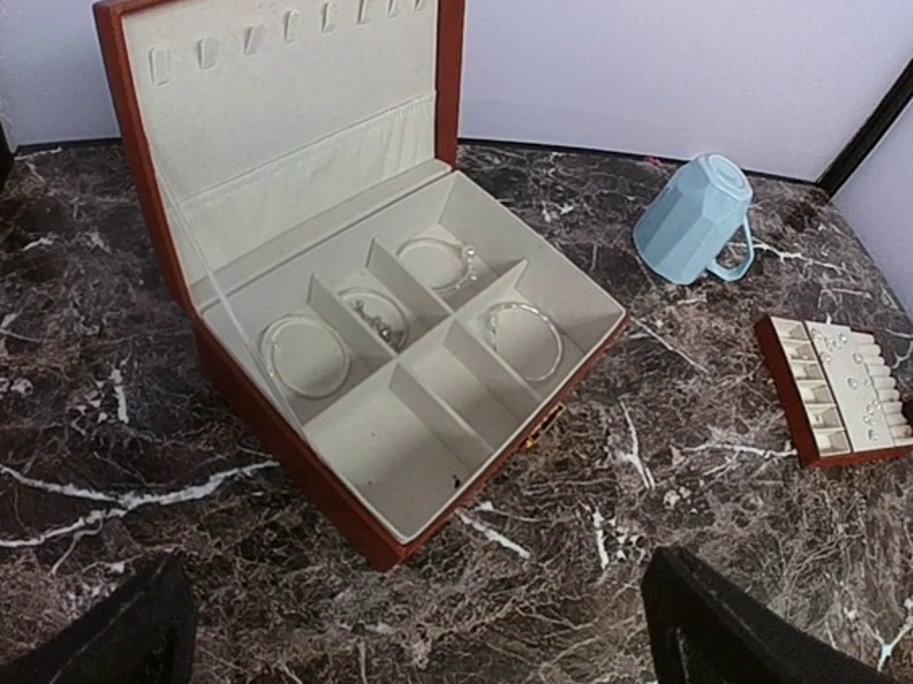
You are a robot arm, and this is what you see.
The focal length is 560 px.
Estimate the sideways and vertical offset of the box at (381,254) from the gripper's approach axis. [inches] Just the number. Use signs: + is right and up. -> [-0.9, -1.7]
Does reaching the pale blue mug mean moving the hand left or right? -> right
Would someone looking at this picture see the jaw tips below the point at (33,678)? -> no
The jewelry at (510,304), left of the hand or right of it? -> right
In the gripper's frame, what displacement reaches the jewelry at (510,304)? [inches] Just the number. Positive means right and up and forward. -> [2.8, -3.4, 12.4]
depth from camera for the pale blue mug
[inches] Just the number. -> 17.1
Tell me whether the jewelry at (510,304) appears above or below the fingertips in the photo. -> above
